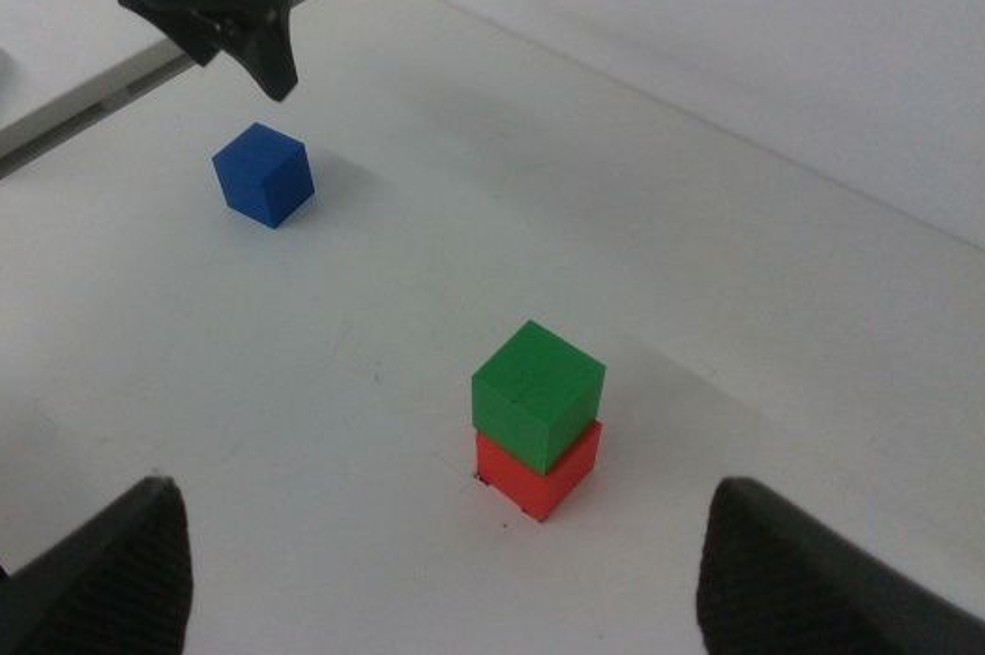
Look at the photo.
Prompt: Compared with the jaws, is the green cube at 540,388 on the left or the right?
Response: Right.

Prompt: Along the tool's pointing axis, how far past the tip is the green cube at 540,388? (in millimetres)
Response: 281 millimeters.

